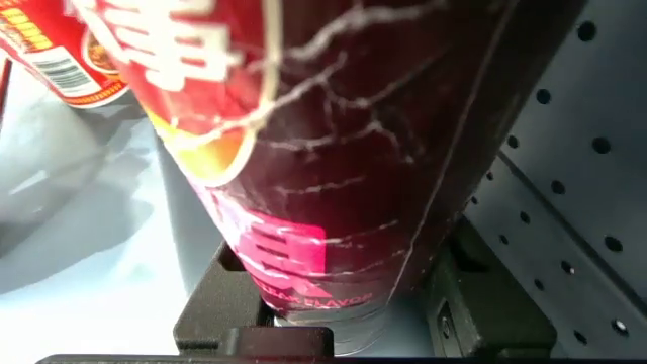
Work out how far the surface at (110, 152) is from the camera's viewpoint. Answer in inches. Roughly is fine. 10 in.
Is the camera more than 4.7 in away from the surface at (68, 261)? Yep.
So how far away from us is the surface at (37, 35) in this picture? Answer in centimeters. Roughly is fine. 21 cm.
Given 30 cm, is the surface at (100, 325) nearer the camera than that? Yep.
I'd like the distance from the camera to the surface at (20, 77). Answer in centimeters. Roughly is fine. 30 cm.
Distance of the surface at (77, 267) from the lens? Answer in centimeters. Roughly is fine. 20 cm.
